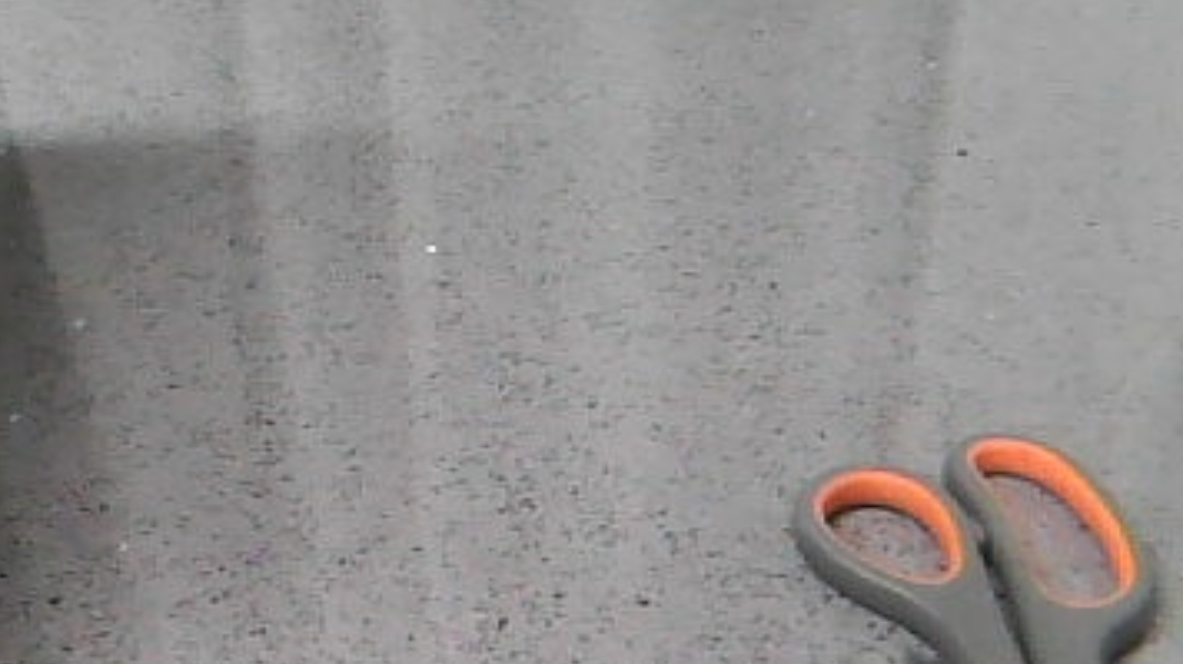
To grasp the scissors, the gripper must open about 7.6 cm.
